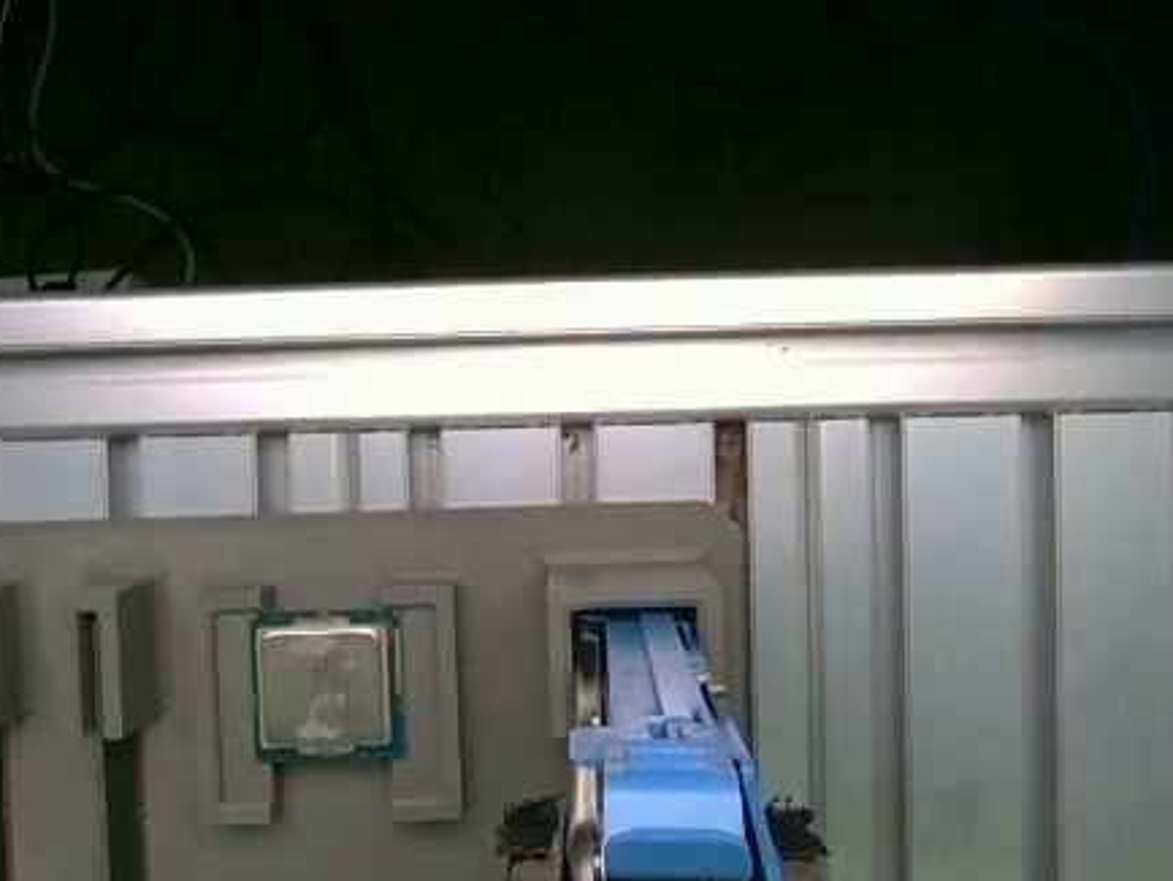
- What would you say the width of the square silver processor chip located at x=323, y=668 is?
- 3.3 centimeters
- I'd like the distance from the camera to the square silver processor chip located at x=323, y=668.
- 25.9 centimeters
